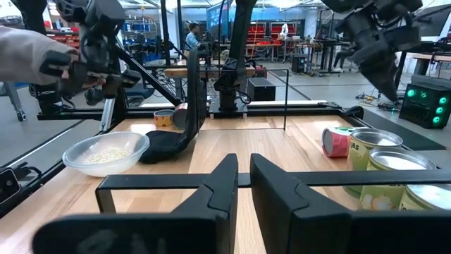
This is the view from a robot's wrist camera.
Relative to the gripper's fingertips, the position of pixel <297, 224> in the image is lower.
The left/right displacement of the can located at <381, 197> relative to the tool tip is 18.7 cm to the right.
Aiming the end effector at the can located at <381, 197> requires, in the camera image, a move down.
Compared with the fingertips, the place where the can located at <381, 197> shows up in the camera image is lower.
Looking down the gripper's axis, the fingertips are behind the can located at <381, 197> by 14.0 cm.
